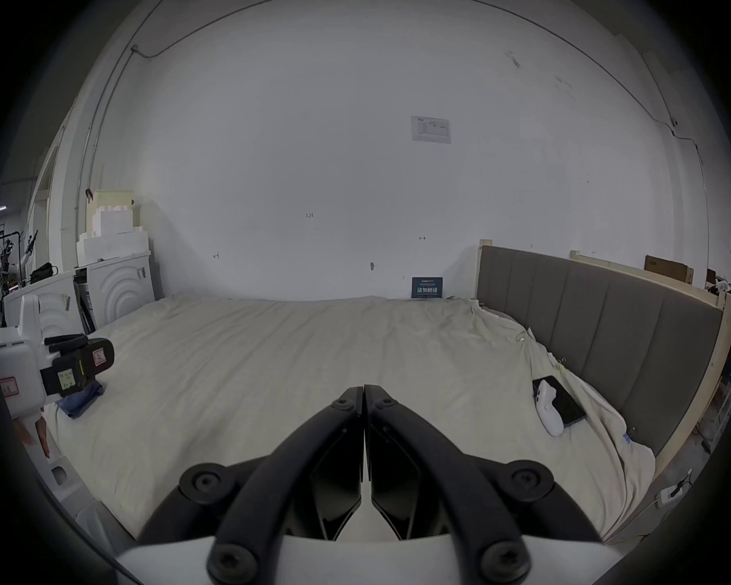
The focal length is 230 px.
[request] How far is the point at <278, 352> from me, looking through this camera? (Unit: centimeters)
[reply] Looks like 50.5 cm.
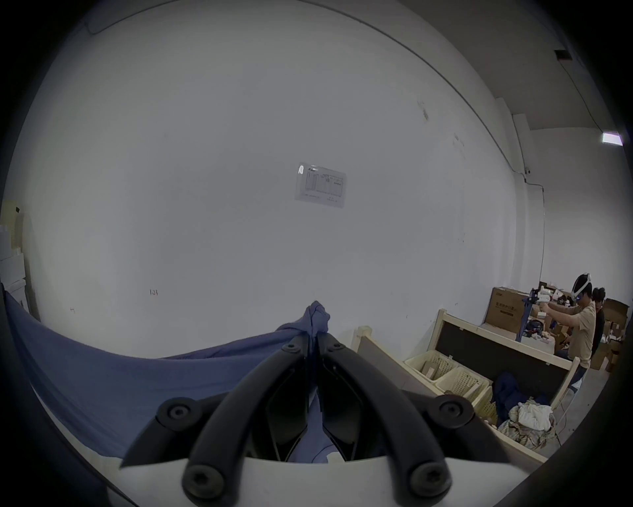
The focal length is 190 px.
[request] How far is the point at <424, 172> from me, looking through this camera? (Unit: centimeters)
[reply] Looks like 97.5 cm.
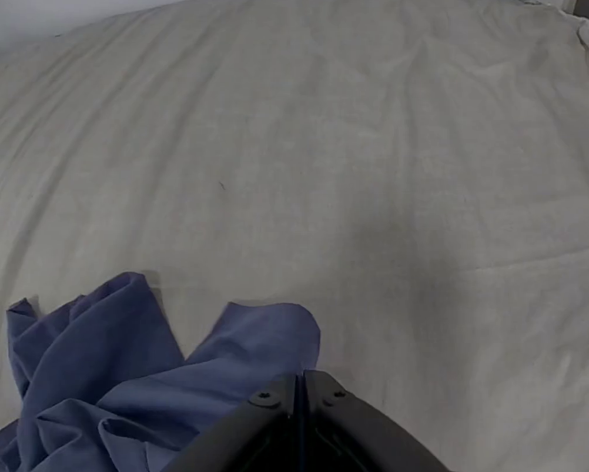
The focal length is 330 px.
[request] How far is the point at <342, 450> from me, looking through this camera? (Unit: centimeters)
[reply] Looks like 7.0 cm.
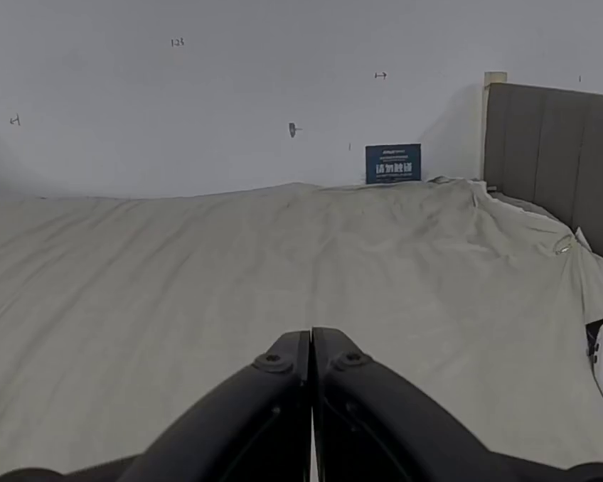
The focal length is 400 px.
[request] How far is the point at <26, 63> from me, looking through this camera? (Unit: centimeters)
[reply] Looks like 106.5 cm.
